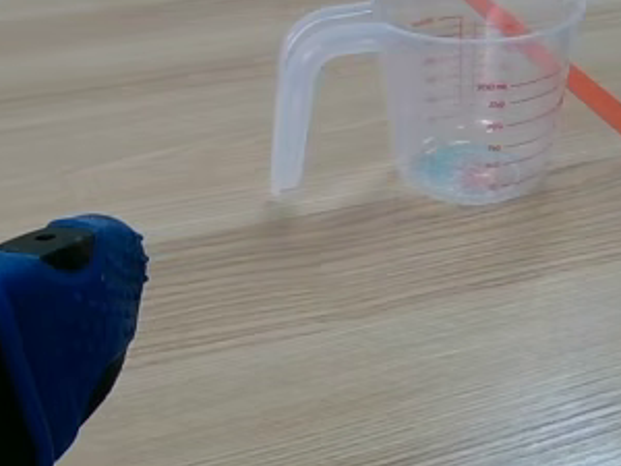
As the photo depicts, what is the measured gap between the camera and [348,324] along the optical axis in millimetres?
309

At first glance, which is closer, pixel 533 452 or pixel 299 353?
pixel 533 452

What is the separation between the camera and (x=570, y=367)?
280 millimetres

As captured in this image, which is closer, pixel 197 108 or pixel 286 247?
pixel 286 247

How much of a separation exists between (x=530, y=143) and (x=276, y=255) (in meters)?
0.121

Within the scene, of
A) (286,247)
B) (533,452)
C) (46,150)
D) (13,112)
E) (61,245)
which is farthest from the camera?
(13,112)

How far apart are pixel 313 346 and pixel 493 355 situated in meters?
0.066

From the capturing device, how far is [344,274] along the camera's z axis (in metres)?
0.336

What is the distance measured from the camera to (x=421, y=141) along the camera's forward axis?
35.4 cm

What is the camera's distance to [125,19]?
60.4 cm

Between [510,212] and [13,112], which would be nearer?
[510,212]

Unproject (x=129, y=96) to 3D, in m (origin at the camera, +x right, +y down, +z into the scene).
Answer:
(-0.105, -0.080, 0.495)

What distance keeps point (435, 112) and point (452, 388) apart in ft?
0.392

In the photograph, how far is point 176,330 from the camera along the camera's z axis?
1.031 feet

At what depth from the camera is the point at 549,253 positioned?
336mm

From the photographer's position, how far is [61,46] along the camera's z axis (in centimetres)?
56.5

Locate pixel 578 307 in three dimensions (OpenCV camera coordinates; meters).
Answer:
(0.104, 0.029, 0.307)

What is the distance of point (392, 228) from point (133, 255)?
0.847 ft

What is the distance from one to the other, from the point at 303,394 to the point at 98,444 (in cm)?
6.9

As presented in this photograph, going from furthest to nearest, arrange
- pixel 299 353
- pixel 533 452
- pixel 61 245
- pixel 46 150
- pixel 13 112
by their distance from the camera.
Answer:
pixel 13 112
pixel 46 150
pixel 299 353
pixel 533 452
pixel 61 245

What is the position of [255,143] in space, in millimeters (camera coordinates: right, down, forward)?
(-28, -46, 435)

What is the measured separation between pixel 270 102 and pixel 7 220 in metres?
0.160

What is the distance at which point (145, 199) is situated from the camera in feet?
1.300
